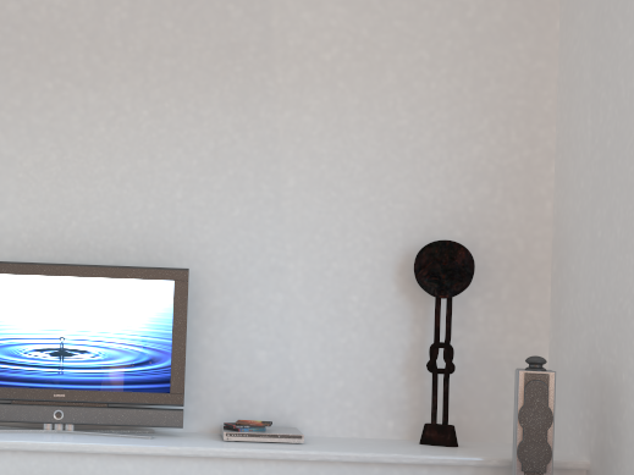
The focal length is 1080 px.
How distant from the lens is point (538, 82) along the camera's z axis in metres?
6.44

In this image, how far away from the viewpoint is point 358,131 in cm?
629

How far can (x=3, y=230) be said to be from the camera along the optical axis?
597cm

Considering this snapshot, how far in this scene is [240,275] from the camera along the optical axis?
20.1ft

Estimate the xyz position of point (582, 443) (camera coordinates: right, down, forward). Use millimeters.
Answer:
(1374, 1081, 5801)

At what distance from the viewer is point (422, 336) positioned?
20.6 ft

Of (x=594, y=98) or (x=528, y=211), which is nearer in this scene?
(x=594, y=98)

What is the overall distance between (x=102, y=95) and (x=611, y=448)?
10.8 feet

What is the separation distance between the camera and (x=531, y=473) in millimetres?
5352

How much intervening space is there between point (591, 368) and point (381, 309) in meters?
1.18

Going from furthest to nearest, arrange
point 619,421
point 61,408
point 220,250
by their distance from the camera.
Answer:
1. point 220,250
2. point 61,408
3. point 619,421

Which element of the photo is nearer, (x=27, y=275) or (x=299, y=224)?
(x=27, y=275)

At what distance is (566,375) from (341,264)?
1.36 m

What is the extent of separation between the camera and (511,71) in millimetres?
6428

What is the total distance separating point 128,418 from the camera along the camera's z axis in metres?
5.77

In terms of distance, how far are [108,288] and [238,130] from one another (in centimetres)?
119

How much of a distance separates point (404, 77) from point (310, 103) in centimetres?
56

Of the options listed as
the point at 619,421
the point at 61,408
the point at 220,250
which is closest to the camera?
the point at 619,421

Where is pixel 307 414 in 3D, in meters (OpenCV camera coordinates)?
(-0.06, 1.01, 6.15)

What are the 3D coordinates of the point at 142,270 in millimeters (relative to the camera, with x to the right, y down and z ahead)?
(-948, 178, 5827)

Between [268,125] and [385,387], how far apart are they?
1.64m

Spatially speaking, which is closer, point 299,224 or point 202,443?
point 202,443

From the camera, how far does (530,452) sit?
17.5 feet
